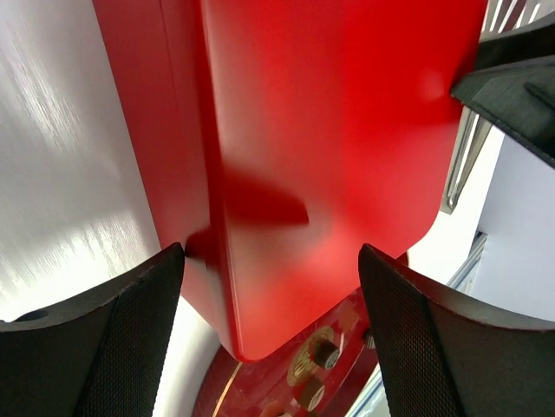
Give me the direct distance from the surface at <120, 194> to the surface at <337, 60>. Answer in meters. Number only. 0.108
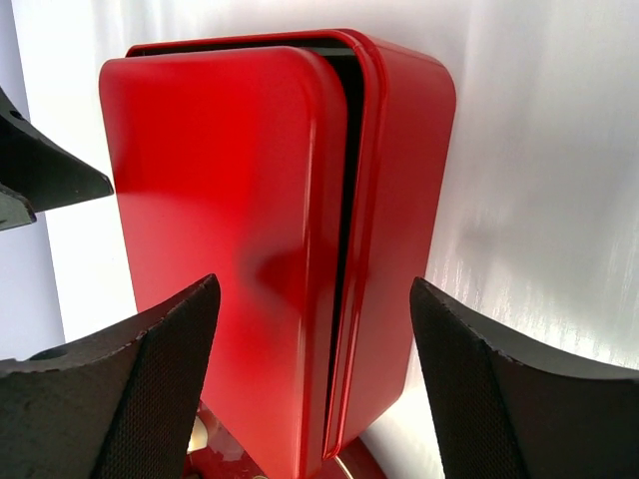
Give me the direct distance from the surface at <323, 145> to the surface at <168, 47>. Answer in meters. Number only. 0.128
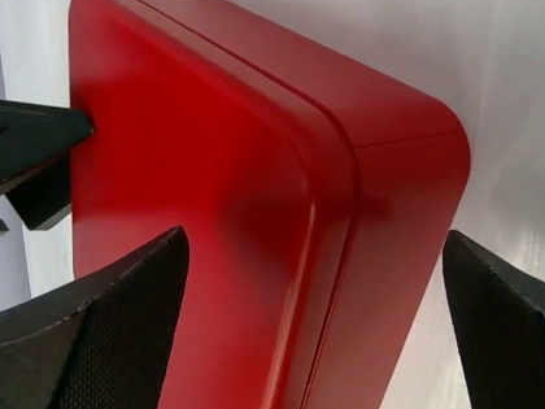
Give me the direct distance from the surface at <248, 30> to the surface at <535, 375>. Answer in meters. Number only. 0.162
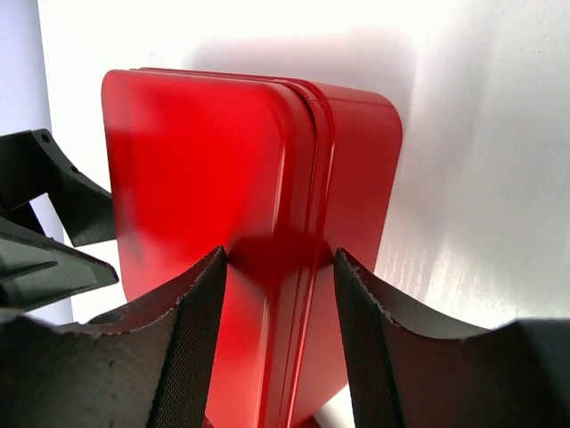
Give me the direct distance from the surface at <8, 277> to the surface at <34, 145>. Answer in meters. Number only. 0.115
